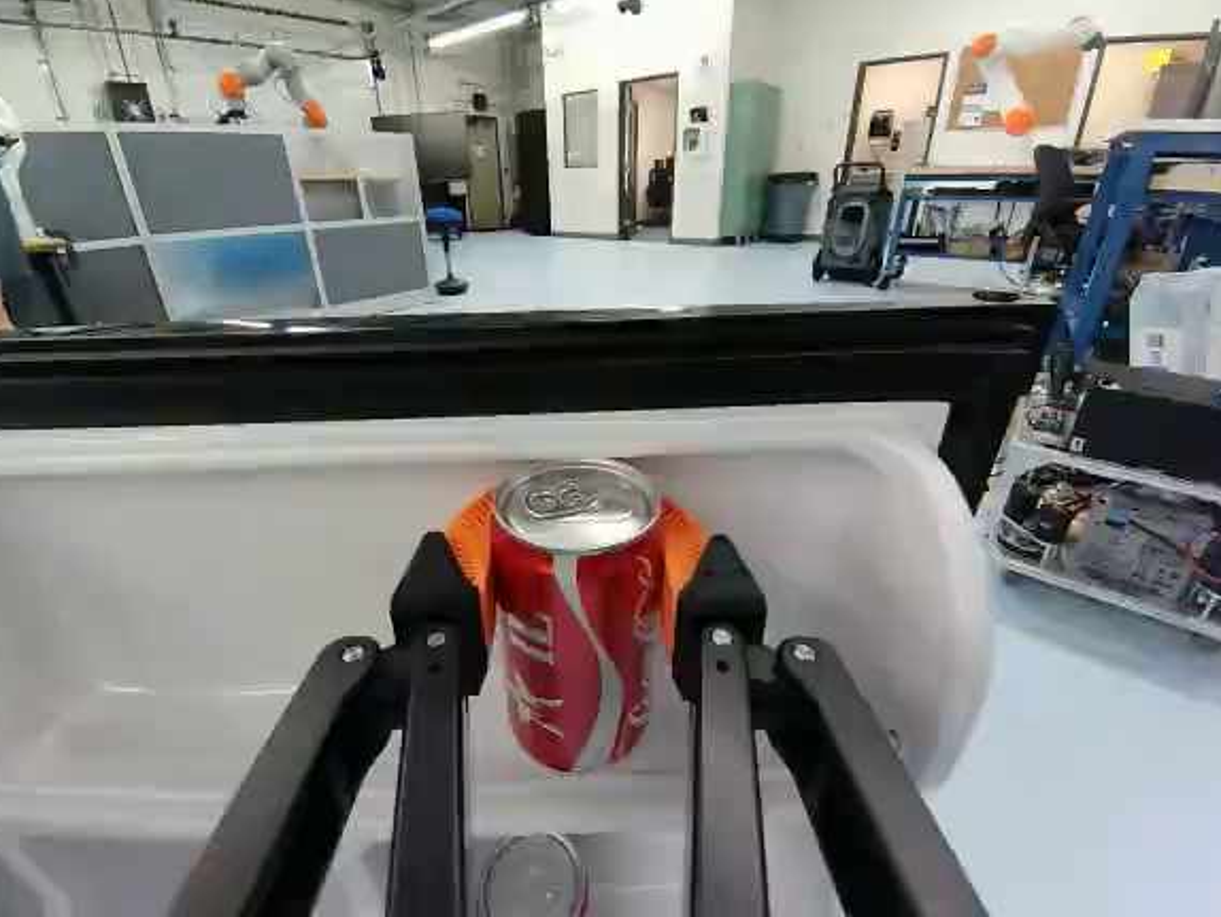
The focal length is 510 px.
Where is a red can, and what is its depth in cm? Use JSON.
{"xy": [583, 630], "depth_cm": 14.3}
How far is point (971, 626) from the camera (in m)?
0.14
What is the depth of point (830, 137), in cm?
643.3
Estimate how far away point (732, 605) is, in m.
0.13
